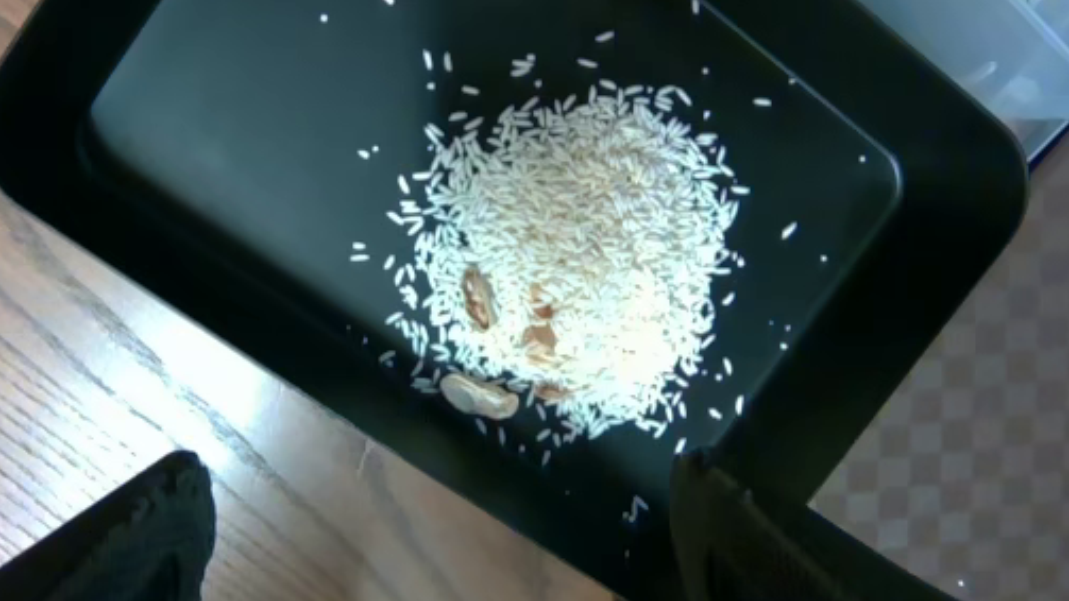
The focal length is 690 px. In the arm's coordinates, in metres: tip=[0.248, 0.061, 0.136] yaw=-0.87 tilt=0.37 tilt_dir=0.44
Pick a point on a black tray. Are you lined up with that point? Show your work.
Black tray: pixel (183, 109)
Spot straight below the gripper: (393, 297)
Error right in the picture ≈ -0.069 m
Error up in the picture ≈ 0.063 m
Picture right, in the arm's axes = (cos(yaw), sin(yaw)) = (cos(-0.87), sin(-0.87)) = (0.645, -0.764)
Picture up, in the arm's axes = (-sin(yaw), cos(yaw)) = (0.764, 0.645)
Move = error right × picture right + error up × picture up = -0.069 × (0.645, -0.764) + 0.063 × (0.764, 0.645) = (0.004, 0.093) m
Goal = tip + move = (0.248, 0.061) + (0.004, 0.093) = (0.252, 0.154) m
Distance to move = √(0.004² + 0.093²) = 0.093 m
Lined up (within 0.02 m)? 0.093 ≥ 0.02, so no
